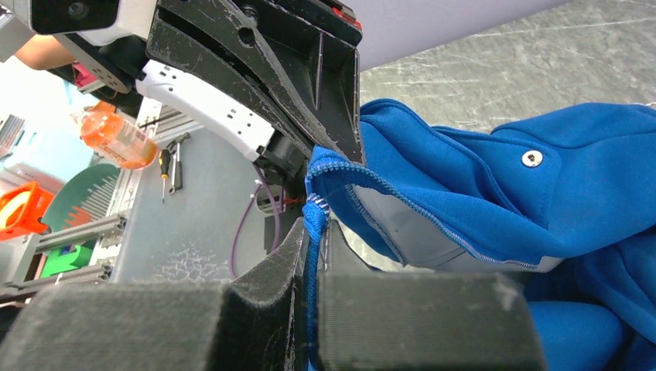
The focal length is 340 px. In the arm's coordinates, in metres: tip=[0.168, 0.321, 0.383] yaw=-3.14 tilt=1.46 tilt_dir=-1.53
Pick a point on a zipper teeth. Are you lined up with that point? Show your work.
Zipper teeth: at (324, 168)
Where the gripper would land if lowered vertically: (428, 344)
Gap right in the image ≈ 0.009 m (as if seen from straight overhead; perspective puts the point's pixel left of the landing spot)
Gap up in the image ≈ 0.016 m
Image right, in the arm's axes = (cos(yaw), sin(yaw)) = (cos(-3.14), sin(-3.14)) = (-1.000, -0.002)
Image up, in the arm's axes = (-sin(yaw), cos(yaw)) = (0.002, -1.000)
Move = gap right * image right + gap up * image up = 0.009 * (-1.000, -0.002) + 0.016 * (0.002, -1.000) = (-0.009, -0.016) m
Goal = tip + move = (0.168, 0.321) + (-0.009, -0.016) = (0.159, 0.305) m
Distance to move = sqrt((-0.009)^2 + (-0.016)^2) = 0.018 m
Lined up (within 0.02 m)? 0.018 < 0.02, so yes
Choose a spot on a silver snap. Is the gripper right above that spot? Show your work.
Silver snap: at (531, 158)
Where the gripper would land if lowered vertically: (428, 344)
Gap right in the image ≈ 0.121 m
Gap up in the image ≈ 0.088 m
Image right, in the arm's axes = (cos(yaw), sin(yaw)) = (cos(-3.14), sin(-3.14)) = (-1.000, -0.002)
Image up, in the arm's axes = (-sin(yaw), cos(yaw)) = (0.002, -1.000)
Move = gap right * image right + gap up * image up = 0.121 * (-1.000, -0.002) + 0.088 * (0.002, -1.000) = (-0.121, -0.088) m
Goal = tip + move = (0.168, 0.321) + (-0.121, -0.088) = (0.047, 0.233) m
Distance to move = sqrt((-0.121)^2 + (-0.088)^2) = 0.150 m
Lined up (within 0.02 m)? 0.150 >= 0.02, so no
